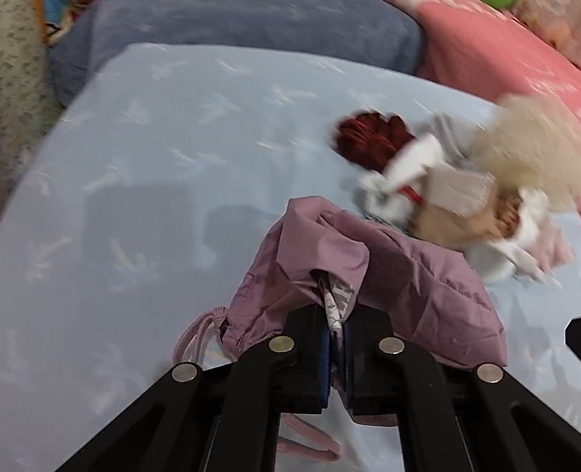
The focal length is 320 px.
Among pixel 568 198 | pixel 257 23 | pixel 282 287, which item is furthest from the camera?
pixel 257 23

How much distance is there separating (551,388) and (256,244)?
0.900 ft

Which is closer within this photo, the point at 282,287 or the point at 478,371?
the point at 478,371

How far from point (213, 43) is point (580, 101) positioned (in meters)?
0.763

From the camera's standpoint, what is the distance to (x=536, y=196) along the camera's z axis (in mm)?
187

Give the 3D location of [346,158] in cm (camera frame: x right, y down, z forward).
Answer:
(5.0, -7.1, 27.7)

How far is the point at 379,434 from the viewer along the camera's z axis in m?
0.163

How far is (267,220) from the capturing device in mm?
235

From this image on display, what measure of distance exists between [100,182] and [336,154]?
0.216 metres

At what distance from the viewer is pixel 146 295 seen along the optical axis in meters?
0.195

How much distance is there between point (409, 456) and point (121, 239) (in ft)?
0.738

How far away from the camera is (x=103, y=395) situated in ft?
0.509

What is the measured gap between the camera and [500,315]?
0.692 feet

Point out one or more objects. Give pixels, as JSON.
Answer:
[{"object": "mauve drawstring cloth bag", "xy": [400, 278]}]

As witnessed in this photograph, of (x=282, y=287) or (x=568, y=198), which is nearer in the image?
(x=282, y=287)

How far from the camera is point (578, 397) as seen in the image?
16.8 centimetres

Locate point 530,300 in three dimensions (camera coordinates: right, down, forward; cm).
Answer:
(21.1, 6.5, 22.0)

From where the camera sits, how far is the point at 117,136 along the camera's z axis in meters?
0.264
